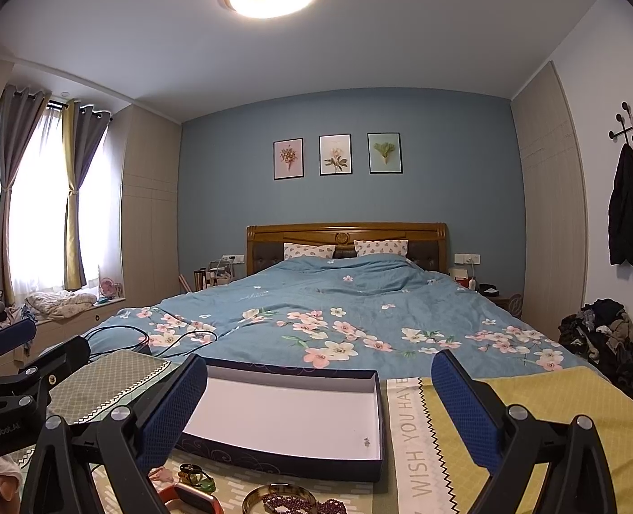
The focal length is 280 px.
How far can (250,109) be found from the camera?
103.11 inches

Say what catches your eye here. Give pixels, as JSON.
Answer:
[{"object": "gold bangle", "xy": [280, 507]}]

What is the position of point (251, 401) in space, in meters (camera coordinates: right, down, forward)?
(-0.091, 0.198, 0.337)

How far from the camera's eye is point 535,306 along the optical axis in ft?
6.067

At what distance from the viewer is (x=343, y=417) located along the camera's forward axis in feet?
0.992

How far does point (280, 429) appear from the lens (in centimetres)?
27.8

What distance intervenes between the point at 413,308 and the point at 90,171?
2.942 metres

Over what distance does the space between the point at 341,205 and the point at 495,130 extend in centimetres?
175.2

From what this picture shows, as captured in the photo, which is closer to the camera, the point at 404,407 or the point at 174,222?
the point at 404,407

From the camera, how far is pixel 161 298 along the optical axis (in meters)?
2.592

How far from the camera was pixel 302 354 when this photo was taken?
24.54 inches

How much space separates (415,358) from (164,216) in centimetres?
285.8

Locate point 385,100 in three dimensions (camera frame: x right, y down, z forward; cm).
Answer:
(65.5, -152.8, 231.9)

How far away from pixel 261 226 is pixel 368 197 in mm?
1037

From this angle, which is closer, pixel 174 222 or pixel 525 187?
pixel 525 187

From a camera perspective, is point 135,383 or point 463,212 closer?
point 135,383

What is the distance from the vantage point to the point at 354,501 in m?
0.168

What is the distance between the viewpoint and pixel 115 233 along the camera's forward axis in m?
2.082
